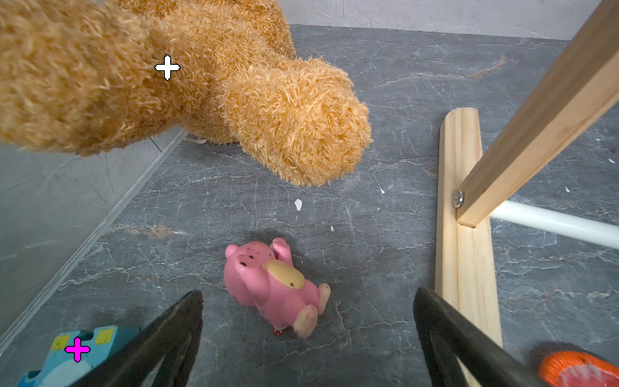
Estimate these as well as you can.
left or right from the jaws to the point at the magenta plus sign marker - left
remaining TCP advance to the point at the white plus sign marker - 7 cm
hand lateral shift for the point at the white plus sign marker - 8 cm to the left
